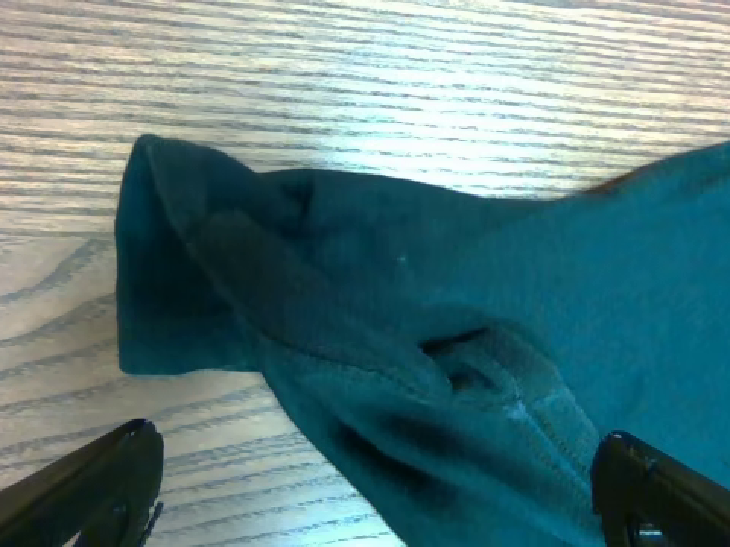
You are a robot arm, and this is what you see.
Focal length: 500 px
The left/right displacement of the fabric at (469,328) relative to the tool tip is 1.2 inches to the right.
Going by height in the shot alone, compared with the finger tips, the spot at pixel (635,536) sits lower.
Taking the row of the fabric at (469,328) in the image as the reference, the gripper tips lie below it.
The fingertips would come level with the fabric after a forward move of 2.8 inches.
